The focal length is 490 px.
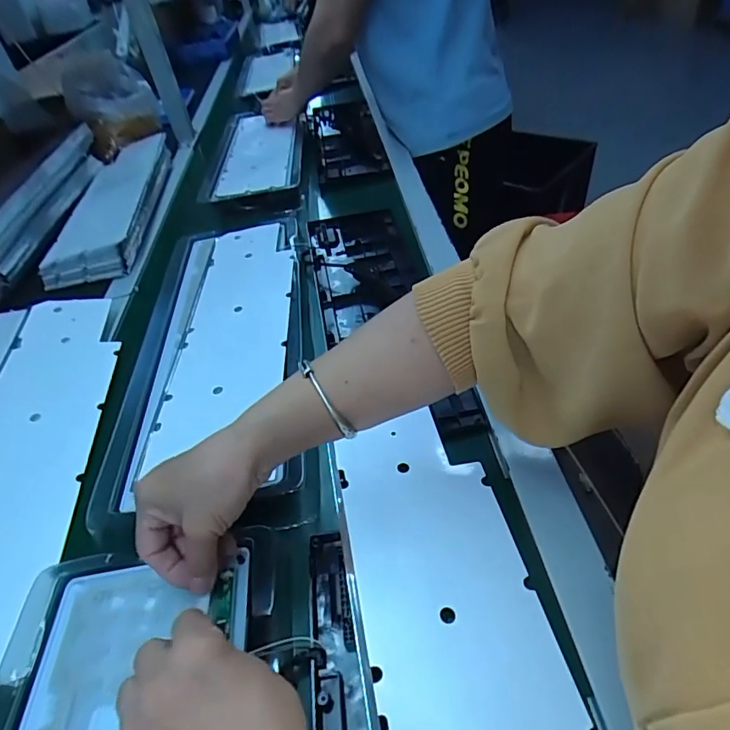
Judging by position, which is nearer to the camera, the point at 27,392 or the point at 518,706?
the point at 518,706

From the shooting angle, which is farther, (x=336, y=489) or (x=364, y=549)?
(x=336, y=489)

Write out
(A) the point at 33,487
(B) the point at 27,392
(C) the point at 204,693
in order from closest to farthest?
1. (C) the point at 204,693
2. (A) the point at 33,487
3. (B) the point at 27,392

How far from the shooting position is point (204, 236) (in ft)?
2.324

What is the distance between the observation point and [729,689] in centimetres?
15.3

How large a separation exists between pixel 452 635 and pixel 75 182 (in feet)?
3.315

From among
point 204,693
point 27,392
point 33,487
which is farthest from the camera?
point 27,392

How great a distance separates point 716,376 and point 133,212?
2.535ft

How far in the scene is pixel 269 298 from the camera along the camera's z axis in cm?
56.9

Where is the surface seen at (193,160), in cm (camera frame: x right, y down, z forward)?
(-37.0, -44.3, 106.5)

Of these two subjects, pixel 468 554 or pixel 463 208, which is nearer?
pixel 468 554

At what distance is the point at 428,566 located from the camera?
347 millimetres

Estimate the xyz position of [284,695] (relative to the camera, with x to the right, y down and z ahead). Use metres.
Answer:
(-0.038, 0.157, 0.234)

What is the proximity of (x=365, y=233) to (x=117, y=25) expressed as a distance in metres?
0.709

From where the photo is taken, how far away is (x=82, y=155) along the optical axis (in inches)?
37.71

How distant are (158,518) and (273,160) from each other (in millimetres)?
750

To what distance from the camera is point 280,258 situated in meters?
0.631

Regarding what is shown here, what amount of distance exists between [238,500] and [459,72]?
0.784m

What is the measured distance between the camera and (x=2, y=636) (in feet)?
1.170

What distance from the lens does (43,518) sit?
16.62 inches

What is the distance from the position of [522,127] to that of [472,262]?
1.525m

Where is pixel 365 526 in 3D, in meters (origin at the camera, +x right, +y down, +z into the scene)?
(0.000, 0.122, 0.371)

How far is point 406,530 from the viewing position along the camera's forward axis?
37.0 centimetres
